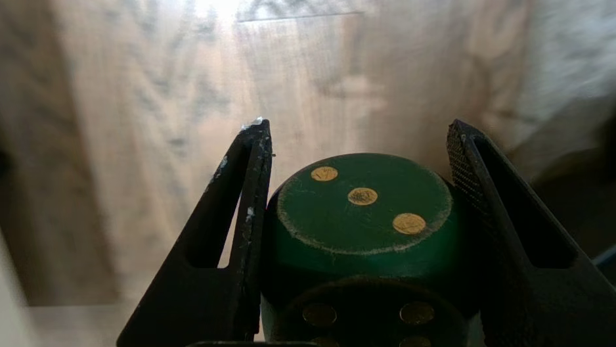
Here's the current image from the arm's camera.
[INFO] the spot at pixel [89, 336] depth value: 62 cm.
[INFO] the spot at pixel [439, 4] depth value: 42 cm.
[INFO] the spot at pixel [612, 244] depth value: 28 cm.
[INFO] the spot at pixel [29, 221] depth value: 54 cm.
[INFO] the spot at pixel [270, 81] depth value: 45 cm.
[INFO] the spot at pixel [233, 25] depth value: 43 cm.
